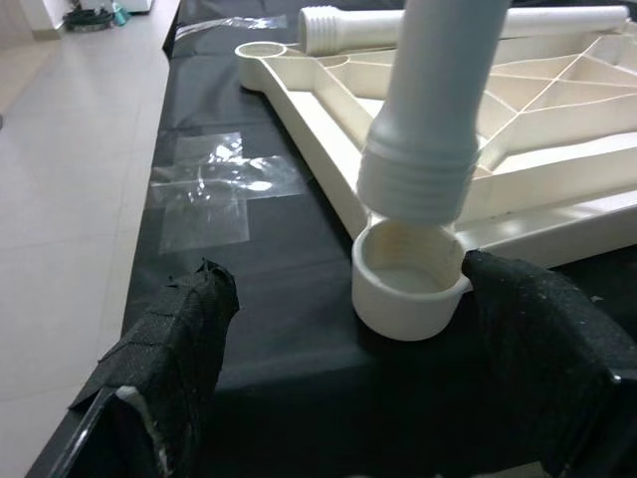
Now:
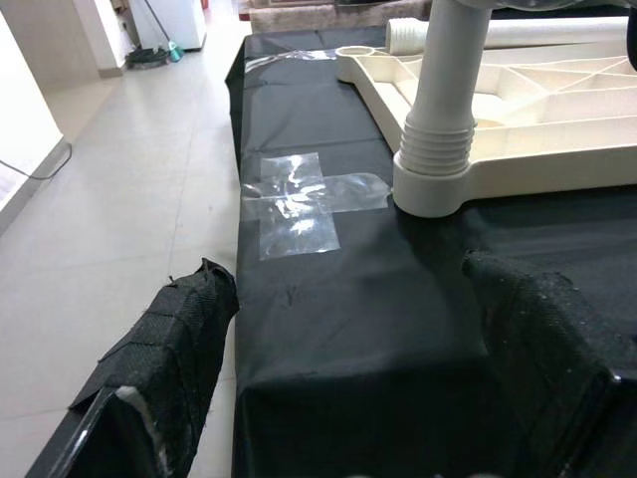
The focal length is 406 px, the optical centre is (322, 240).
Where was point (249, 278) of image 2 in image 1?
[146, 273]
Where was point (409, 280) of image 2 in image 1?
[318, 274]
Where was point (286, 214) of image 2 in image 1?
[195, 202]
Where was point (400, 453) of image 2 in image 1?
[299, 462]
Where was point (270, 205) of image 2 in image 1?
[179, 191]
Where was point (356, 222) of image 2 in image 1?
[271, 210]
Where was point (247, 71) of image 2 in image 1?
[177, 38]
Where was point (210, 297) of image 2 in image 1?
on the gripper
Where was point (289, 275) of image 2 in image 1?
[188, 271]
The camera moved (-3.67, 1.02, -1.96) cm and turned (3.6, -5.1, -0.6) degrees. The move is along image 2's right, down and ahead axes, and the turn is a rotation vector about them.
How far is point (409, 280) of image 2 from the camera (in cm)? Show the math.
Match in image 1: (318, 274)
Lens distortion: small
With the camera's turn undone = (318, 274) rotated by (-3.6, 5.1, 0.6) degrees = (354, 300)
Parallax in x = 354 - 409 = -55 px
Pixels from centre = 354 - 322 = 32 px
Depth = (focal length × move right - pixels from centre × move ahead) / parallax = (406 × (-3.67) - 32 × (-1.96)) / (-55) = (-1490.02 - (-62.72)) / (-55) = -1427.3 / (-55) = 26.0 cm
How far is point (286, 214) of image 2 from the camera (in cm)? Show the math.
Match in image 1: (195, 202)
Lens distortion: small
With the camera's turn undone = (195, 202) rotated by (-3.6, 5.1, 0.6) degrees = (234, 227)
Parallax in x = 234 - 286 = -52 px
Pixels from centre = 234 - 322 = -88 px
Depth = (focal length × move right - pixels from centre × move ahead) / parallax = (406 × (-3.67) - (-88) × (-1.96)) / (-52) = (-1490.02 - 172.48) / (-52) = -1662.5 / (-52) = 32.0 cm
